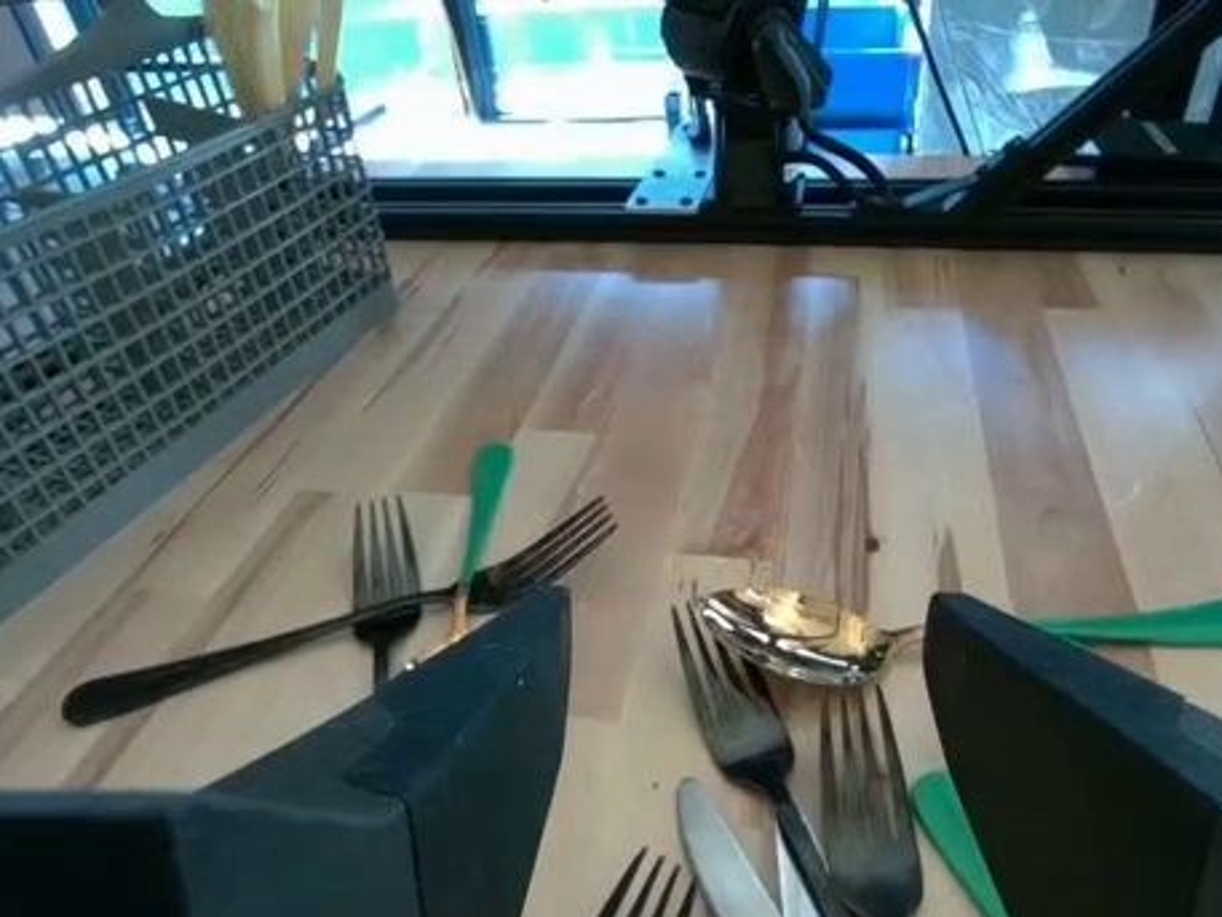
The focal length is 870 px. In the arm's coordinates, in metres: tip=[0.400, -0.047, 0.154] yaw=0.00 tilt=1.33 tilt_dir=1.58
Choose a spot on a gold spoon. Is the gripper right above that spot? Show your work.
Gold spoon: pixel (795, 629)
Spot straight below the gripper: below the picture
Offset right in the picture ≈ 0.024 m
Offset up in the picture ≈ 0.134 m
Picture right, in the arm's axes = (cos(yaw), sin(yaw)) = (cos(0.00), sin(0.00)) = (1.000, 0.000)
Picture up, in the arm's axes = (-sin(yaw), cos(yaw)) = (0.000, 1.000)
Move = offset right × picture right + offset up × picture up = 0.024 × (1.000, 0.000) + 0.134 × (0.000, 1.000) = (0.024, 0.134) m
Target = tip + move = (0.400, -0.047) + (0.024, 0.134) = (0.424, 0.087) m
Length of the move = √(0.024² + 0.134²) = 0.136 m
Lined up (within 0.02 m)? 0.136 ≥ 0.02, so no
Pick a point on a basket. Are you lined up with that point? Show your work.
Basket: pixel (49, 348)
Spot straight below the gripper: below the picture
Offset right in the picture ≈ -0.262 m
Offset up in the picture ≈ 0.234 m
Picture right, in the arm's axes = (cos(yaw), sin(yaw)) = (cos(0.00), sin(0.00)) = (1.000, 0.000)
Picture up, in the arm's axes = (-sin(yaw), cos(yaw)) = (0.000, 1.000)
Move = offset right × picture right + offset up × picture up = -0.262 × (1.000, 0.000) + 0.234 × (0.000, 1.000) = (-0.262, 0.234) m
Target = tip + move = (0.400, -0.047) + (-0.262, 0.234) = (0.138, 0.187) m
Length of the move = √((-0.262)² + 0.234²) = 0.351 m
Lined up (within 0.02 m)? 0.351 ≥ 0.02, so no
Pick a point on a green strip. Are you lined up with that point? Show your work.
Green strip: pixel (485, 503)
Spot straight below the gripper: below the picture
Offset right in the picture ≈ -0.100 m
Offset up in the picture ≈ 0.232 m
Picture right, in the arm's axes = (cos(yaw), sin(yaw)) = (cos(0.00), sin(0.00)) = (1.000, 0.000)
Picture up, in the arm's axes = (-sin(yaw), cos(yaw)) = (0.000, 1.000)
Move = offset right × picture right + offset up × picture up = -0.100 × (1.000, 0.000) + 0.232 × (0.000, 1.000) = (-0.100, 0.232) m
Target = tip + move = (0.400, -0.047) + (-0.100, 0.232) = (0.300, 0.185) m
Length of the move = √((-0.100)² + 0.232²) = 0.253 m
Lined up (within 0.02 m)? 0.253 ≥ 0.02, so no
